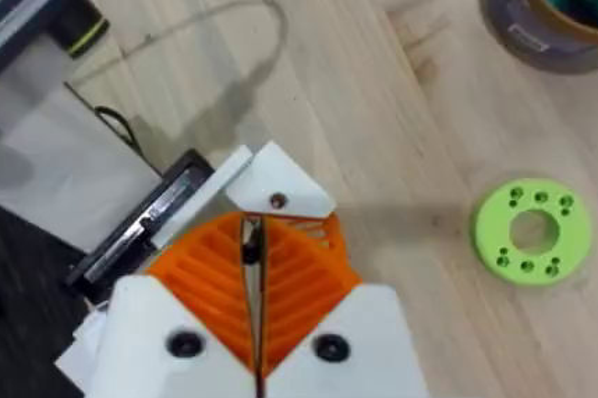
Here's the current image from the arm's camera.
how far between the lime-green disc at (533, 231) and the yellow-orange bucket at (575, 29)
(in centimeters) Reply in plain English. My estimate is 16.7 cm.
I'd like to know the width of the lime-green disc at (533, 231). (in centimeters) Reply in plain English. I'd say 8.9 cm.
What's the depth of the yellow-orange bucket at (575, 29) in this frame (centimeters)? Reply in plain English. Roughly 33.7 cm.
